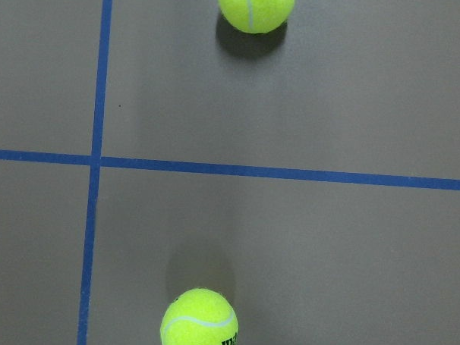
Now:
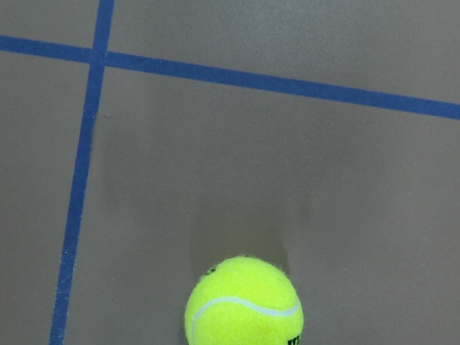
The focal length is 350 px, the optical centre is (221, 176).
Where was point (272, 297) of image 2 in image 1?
[211, 314]
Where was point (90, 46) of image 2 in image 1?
[90, 154]
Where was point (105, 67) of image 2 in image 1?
[101, 167]
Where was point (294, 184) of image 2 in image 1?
[232, 235]
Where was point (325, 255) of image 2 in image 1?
[258, 282]
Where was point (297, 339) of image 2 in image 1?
[230, 340]
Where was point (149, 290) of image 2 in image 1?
[141, 314]
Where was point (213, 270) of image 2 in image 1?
[177, 299]
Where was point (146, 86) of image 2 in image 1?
[128, 177]
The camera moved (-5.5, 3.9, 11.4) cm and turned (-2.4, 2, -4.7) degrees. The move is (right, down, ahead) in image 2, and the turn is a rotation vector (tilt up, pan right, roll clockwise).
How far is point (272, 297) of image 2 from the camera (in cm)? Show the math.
In image 1: (211, 314)
Lens distortion: small
Corrected for the turn = (211, 314) rotated by (2.4, -2, 4.7) degrees = (188, 296)
Disparity in x = 188 − 272 = -84 px
Pixels from centre = 188 − 221 = -33 px
Depth = (focal length × move right − pixels from centre × move ahead) / disparity = (350 × (-5.5) − (-33) × 11.4) / (-84) = (-1925 − (-376.2)) / (-84) = -1548.8 / (-84) = 18.4 cm
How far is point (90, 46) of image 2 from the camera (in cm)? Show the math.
In image 1: (90, 154)
Lens distortion: small
Corrected for the turn = (90, 154) rotated by (2.4, -2, 4.7) degrees = (78, 127)
Disparity in y = 127 − 46 = 81 px
Pixels from centre = 127 − 176 = -49 px
Depth = (focal length × move down − pixels from centre × move ahead) / disparity = (350 × 3.9 − (-49) × 11.4) / 81 = (1365 − (-558.6)) / 81 = 1923.6 / 81 = 23.7 cm
